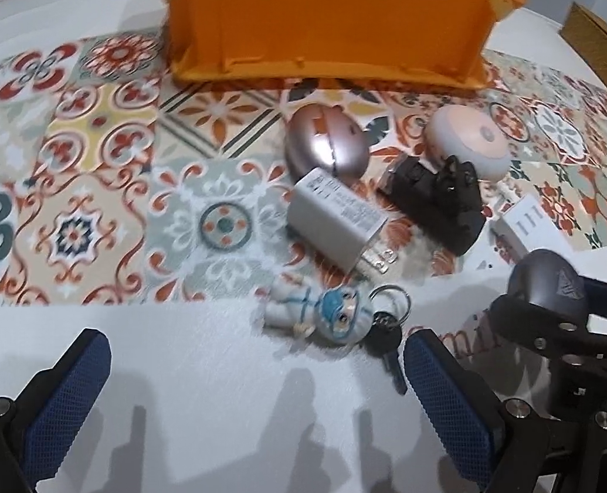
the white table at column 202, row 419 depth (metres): 0.15
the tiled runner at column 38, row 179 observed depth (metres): 0.19
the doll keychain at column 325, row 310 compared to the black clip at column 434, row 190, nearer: doll keychain
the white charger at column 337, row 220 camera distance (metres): 0.17
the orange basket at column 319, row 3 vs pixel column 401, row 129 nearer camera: orange basket at column 319, row 3
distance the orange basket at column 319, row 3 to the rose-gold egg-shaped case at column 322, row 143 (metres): 0.11
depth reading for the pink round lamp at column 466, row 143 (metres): 0.22
